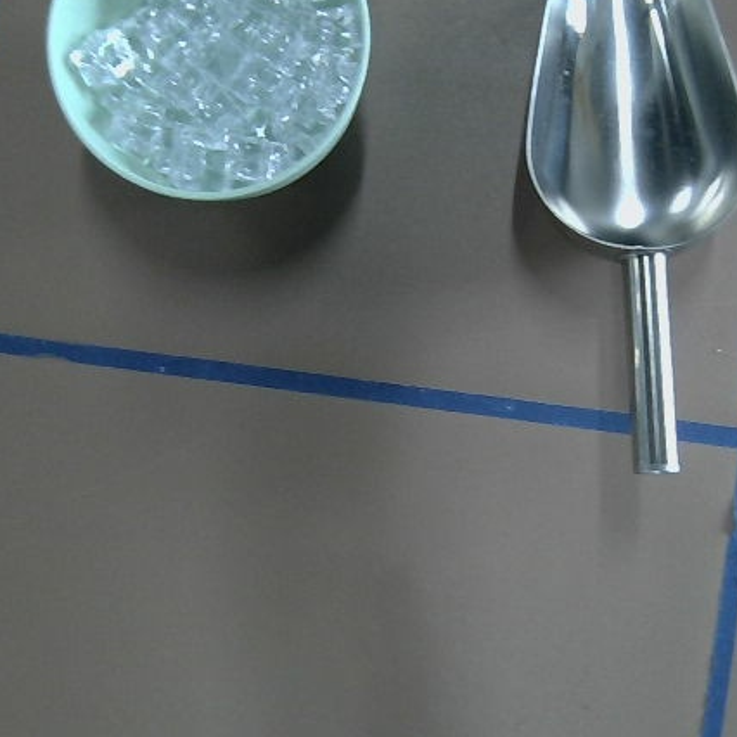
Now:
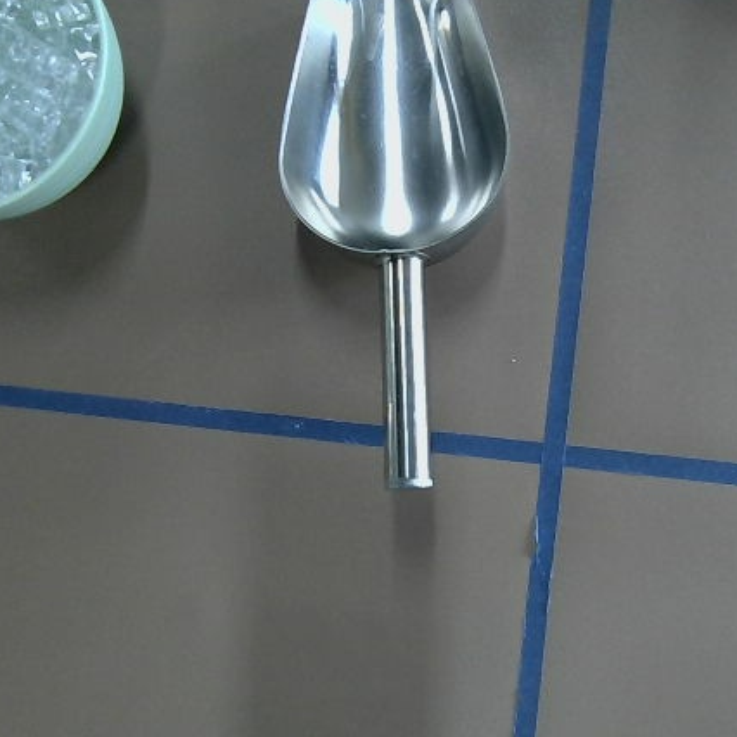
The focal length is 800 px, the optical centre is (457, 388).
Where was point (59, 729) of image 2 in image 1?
[276, 690]
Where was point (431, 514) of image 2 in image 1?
[636, 493]
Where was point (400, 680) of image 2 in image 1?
[604, 646]
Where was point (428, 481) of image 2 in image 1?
[676, 467]
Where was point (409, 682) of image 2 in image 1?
[612, 648]
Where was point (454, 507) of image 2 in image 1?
[658, 487]
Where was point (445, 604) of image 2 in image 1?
[648, 577]
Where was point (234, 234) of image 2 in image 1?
[450, 219]
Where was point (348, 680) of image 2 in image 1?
[555, 646]
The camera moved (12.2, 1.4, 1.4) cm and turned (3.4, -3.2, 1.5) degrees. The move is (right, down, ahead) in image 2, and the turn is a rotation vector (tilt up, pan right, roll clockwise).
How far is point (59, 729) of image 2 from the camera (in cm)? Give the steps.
In image 1: (276, 690)
Lens distortion: small
Without the rotation = (276, 690) rotated by (-3.4, 3.2, -1.5) degrees = (327, 746)
Shift in x = 327 - 59 = 268 px
Pixels from centre = 327 - 457 = -130 px
Depth = (focal length * move right - pixels from centre * move ahead) / shift = (800 * 12.2 - (-130) * 1.4) / 268 = (9760 - (-182)) / 268 = 9942 / 268 = 37.1 cm
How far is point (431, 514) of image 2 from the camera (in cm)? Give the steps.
In image 1: (636, 493)
Lens distortion: small
Without the rotation = (636, 493) rotated by (-3.4, 3.2, -1.5) degrees = (689, 538)
Shift in x = 689 - 431 = 258 px
Pixels from centre = 689 - 457 = 232 px
Depth = (focal length * move right - pixels from centre * move ahead) / shift = (800 * 12.2 - 232 * 1.4) / 258 = (9760 - 324.8) / 258 = 9435.2 / 258 = 36.6 cm
